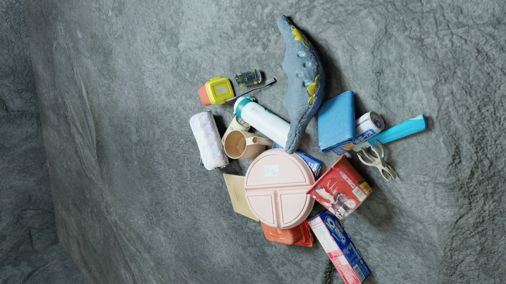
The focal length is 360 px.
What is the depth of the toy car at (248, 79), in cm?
105.3
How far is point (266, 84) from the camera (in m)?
1.053
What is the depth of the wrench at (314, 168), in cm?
107.7
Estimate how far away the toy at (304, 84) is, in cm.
89.8
